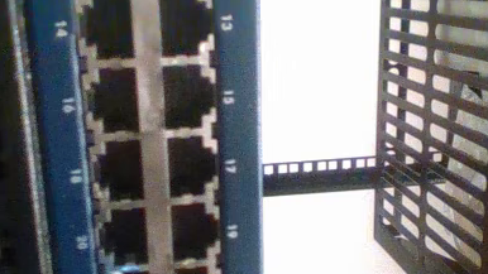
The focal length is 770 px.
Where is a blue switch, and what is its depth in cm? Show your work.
Pixel: (57, 129)
Edges: (48, 217), (262, 200)
Apparent size = √((262 − 48)² + (217 − 200)²) = 215 px
Real size ≈ 4.4 cm
Depth = focal length × real size ÷ apparent size = 770 × 4.4 ÷ 215 = 15.8 cm
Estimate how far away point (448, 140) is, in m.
0.434
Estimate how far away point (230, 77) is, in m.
0.151
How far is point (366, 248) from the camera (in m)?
2.573
